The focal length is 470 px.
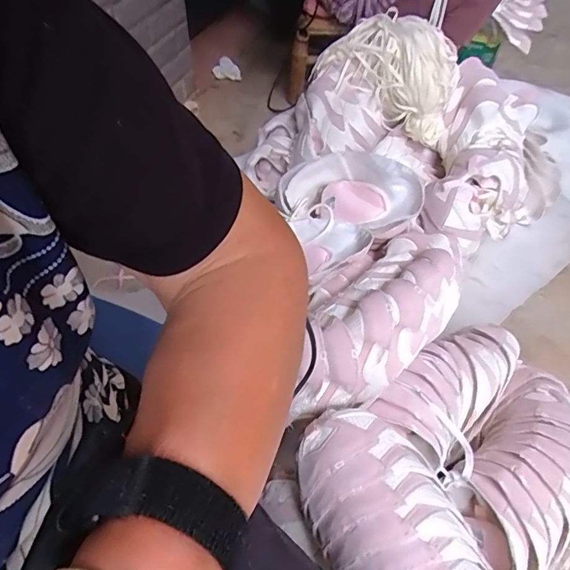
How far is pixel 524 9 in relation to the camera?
3.982ft

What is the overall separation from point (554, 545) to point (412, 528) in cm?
24.2

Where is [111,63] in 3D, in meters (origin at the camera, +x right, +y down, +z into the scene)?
(-0.070, -0.089, 0.194)

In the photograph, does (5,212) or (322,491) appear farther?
(322,491)

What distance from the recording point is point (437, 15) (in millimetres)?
1257

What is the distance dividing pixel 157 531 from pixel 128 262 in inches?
4.85

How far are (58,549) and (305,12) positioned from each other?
4.433 ft

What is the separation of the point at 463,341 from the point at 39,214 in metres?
0.688

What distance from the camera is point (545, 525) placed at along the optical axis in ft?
1.843

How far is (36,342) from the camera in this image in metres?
0.188

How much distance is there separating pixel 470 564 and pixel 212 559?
38.2 cm

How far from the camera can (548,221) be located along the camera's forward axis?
1.064 meters

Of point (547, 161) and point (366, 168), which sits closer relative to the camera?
point (366, 168)

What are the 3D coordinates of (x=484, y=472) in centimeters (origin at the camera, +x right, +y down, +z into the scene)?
(25.7, 24.1, 60.2)

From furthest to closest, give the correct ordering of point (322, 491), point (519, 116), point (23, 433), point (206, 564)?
point (519, 116)
point (322, 491)
point (23, 433)
point (206, 564)

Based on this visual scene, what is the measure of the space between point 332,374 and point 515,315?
573mm

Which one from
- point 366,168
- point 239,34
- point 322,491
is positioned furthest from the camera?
point 239,34

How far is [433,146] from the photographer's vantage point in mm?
1048

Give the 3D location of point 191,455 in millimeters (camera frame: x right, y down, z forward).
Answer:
(-35, 63, 174)

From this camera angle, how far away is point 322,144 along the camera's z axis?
965 mm

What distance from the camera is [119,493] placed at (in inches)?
6.23

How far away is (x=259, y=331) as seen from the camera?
21.2 cm

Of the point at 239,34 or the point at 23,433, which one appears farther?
the point at 239,34
